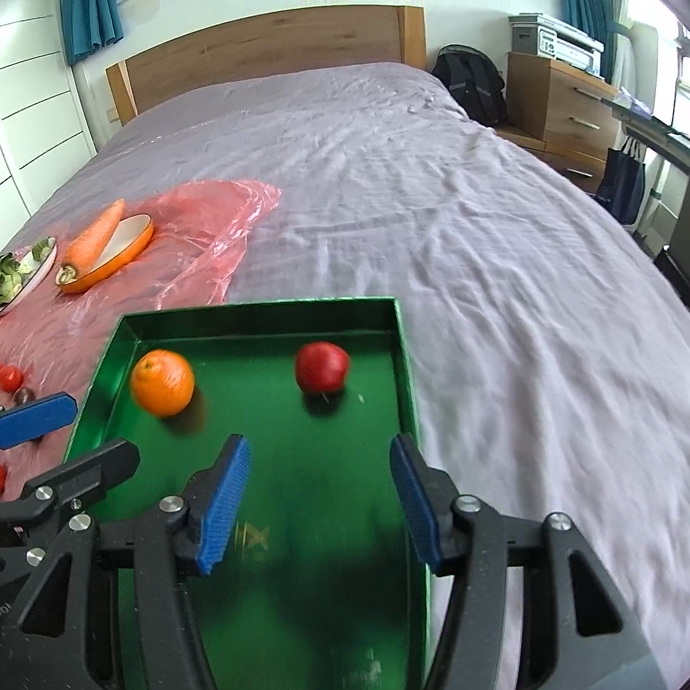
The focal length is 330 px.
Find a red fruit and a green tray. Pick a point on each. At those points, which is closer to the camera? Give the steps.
Red fruit: pixel (321, 367), depth ≈ 19.2 cm
Green tray: pixel (316, 597), depth ≈ 13.6 cm
Depths: 13.6 < 19.2
Closer to the camera: green tray
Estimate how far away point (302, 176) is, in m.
0.44
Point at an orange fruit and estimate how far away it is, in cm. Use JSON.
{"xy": [162, 377], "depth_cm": 19.0}
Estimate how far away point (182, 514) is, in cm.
7.2
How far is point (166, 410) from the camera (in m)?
0.20
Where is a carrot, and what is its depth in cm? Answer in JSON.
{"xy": [83, 252], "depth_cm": 34.4}
